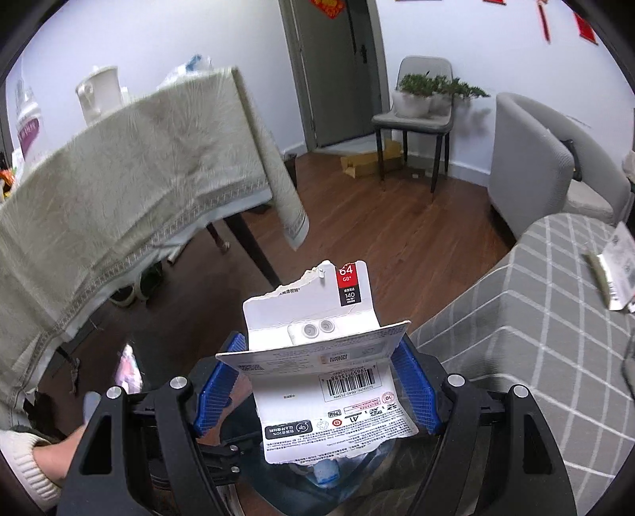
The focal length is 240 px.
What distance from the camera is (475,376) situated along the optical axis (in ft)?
0.413

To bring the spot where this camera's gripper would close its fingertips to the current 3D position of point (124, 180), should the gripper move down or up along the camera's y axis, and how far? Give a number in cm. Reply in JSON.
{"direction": "up", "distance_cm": 17.4}

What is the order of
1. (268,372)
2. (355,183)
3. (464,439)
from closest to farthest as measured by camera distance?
(464,439)
(268,372)
(355,183)

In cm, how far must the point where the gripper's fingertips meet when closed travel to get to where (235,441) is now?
16.1

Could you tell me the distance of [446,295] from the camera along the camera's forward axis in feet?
2.454

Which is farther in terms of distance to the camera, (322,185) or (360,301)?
(322,185)

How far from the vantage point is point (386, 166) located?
146.2cm

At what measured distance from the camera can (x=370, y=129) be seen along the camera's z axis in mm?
2334

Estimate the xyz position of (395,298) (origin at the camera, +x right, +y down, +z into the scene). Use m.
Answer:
(0.262, 0.103, 0.781)

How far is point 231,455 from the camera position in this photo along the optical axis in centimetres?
15.9

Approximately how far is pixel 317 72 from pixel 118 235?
88.22 inches

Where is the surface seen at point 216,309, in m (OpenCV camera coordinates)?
(-0.383, 0.159, 0.865)

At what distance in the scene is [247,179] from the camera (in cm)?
42.3

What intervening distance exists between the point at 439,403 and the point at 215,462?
0.194 metres

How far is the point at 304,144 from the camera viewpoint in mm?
2084

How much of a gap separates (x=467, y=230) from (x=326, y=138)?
1.707 m

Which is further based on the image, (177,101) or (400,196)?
(400,196)

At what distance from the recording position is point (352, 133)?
2.250 m

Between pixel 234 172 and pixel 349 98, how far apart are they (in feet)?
7.412

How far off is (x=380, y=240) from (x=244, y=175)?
72.0 cm

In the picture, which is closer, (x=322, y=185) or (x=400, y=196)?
(x=400, y=196)

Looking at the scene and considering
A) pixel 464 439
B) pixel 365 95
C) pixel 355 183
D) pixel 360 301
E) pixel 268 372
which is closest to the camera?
pixel 464 439

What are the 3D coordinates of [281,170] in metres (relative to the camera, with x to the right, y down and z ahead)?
(-0.073, -0.199, 0.468)

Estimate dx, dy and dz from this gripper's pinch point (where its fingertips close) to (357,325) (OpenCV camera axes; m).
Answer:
(0.021, -0.005, 0.002)

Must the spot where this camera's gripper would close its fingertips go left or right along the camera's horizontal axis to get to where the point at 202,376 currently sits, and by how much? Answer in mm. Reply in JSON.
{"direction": "left", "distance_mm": 44}

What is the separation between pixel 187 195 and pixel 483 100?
5.147 feet

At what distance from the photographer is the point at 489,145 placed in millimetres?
1074
